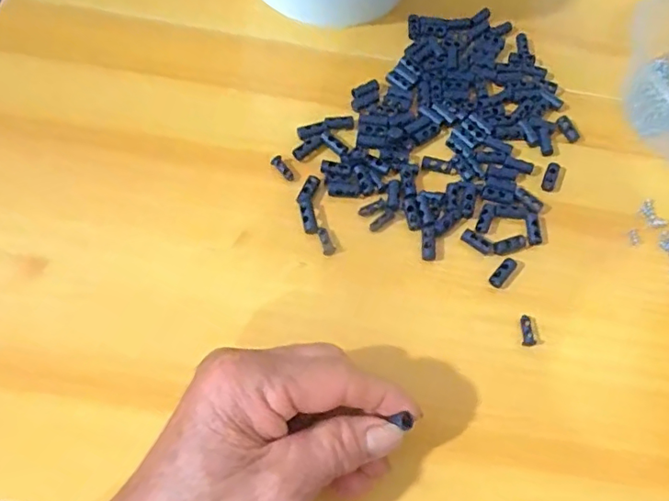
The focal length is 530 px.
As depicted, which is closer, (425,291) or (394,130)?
(425,291)

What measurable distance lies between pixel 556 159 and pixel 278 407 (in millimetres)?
236

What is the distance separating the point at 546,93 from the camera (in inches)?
13.64

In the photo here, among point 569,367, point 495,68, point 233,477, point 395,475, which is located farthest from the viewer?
point 495,68

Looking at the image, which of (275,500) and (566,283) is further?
(566,283)

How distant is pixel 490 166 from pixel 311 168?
0.110m

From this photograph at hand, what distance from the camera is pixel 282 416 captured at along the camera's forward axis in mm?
206

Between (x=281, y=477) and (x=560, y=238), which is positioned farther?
(x=560, y=238)

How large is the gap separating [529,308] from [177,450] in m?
0.193

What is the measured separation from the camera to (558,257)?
302 mm

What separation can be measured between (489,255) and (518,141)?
85 mm

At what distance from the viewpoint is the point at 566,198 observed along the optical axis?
31.7cm

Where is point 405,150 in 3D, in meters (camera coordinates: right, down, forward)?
(0.044, -0.062, 0.324)

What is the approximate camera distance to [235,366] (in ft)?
0.667

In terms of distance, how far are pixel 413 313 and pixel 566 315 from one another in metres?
0.087

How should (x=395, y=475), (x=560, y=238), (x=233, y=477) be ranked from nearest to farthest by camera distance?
(x=233, y=477) < (x=395, y=475) < (x=560, y=238)

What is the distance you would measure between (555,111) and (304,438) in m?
0.264

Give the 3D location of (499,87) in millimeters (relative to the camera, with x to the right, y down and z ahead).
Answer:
(110, -109, 347)

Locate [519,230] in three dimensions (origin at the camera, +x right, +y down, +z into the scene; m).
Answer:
(0.108, -0.012, 0.304)

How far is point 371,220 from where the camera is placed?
30.6 centimetres

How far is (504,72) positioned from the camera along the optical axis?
352 millimetres

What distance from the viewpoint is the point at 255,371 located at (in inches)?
8.04

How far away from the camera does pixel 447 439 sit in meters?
0.255
